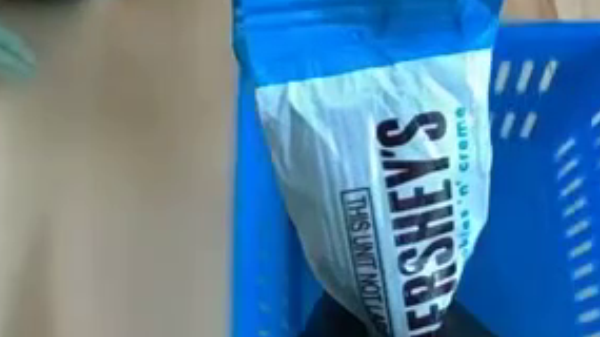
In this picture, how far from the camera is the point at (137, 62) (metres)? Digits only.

0.260

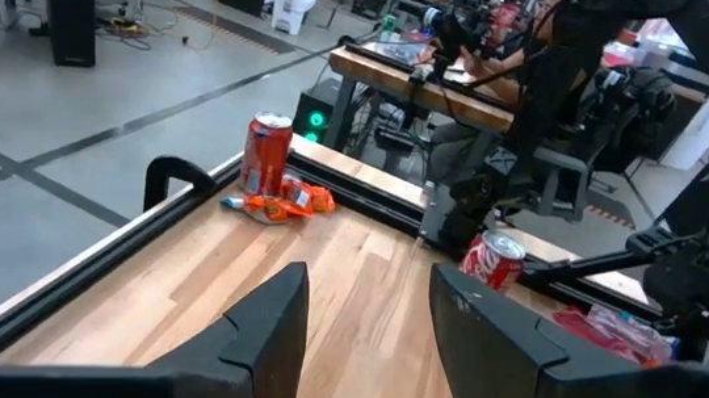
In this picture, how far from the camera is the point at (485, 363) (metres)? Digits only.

0.076

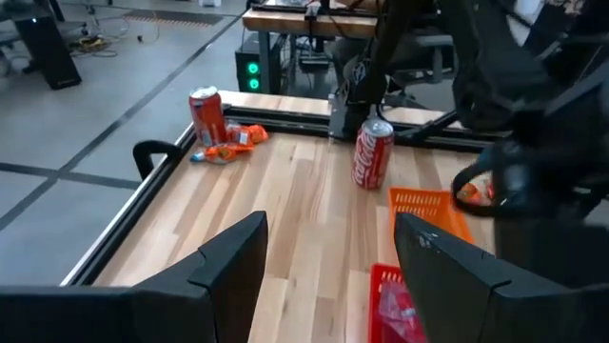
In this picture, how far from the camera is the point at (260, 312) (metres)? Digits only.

0.417

